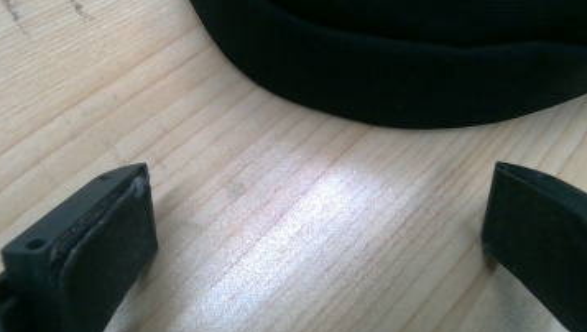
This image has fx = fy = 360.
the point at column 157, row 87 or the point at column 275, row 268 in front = point at column 275, row 268
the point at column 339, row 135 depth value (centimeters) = 11.6
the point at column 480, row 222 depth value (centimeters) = 10.6
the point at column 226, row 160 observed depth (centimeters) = 11.2
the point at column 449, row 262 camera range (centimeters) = 10.1
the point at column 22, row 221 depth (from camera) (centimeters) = 10.4
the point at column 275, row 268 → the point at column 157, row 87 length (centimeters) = 7.5
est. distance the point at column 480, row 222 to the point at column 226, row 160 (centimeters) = 7.8
